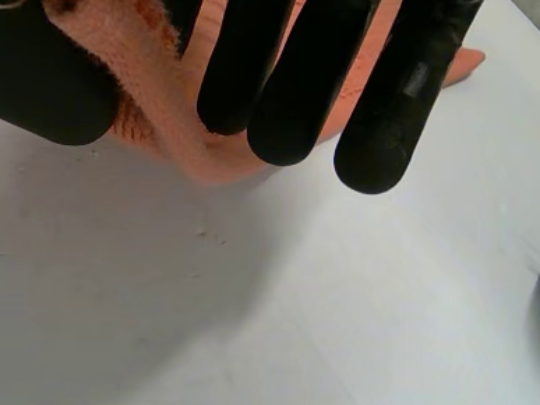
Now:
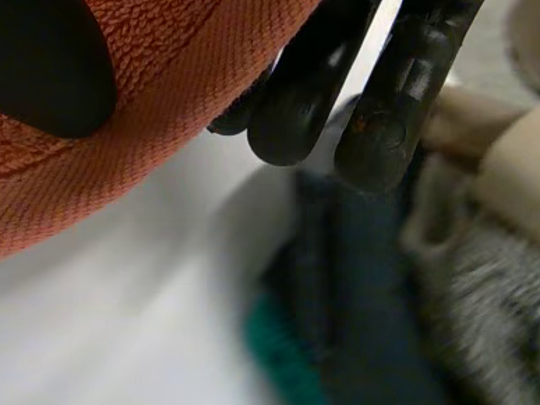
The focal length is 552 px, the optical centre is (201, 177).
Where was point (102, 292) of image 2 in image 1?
[479, 397]
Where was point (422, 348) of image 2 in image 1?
out of view
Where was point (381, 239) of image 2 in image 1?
out of view
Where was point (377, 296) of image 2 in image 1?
out of view
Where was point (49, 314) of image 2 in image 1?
out of view
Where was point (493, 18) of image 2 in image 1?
out of view
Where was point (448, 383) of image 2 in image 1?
out of view
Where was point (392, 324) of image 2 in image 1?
out of view
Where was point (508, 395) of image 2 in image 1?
out of view
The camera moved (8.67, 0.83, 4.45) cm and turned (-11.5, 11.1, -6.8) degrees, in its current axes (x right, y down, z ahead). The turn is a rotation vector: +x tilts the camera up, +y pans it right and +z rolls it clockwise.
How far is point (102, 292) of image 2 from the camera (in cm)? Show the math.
Same point in image 1: (479, 397)
Lens distortion: small
Corrected for the turn = (479, 397) rotated by (11.5, -11.1, 6.8) degrees = (326, 288)
Parallax in x = 326 - 102 = 224 px
Pixels from centre = 326 - 201 = 125 px
Depth = (focal length × move right - pixels from centre × move ahead) / parallax = (552 × 8.67 - 125 × 4.45) / 224 = (4785.84 - 556.25) / 224 = 4229.59 / 224 = 18.9 cm
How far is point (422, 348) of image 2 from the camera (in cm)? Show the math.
Same point in image 1: out of view, so can't triangulate
Depth ≈ 16.1 cm
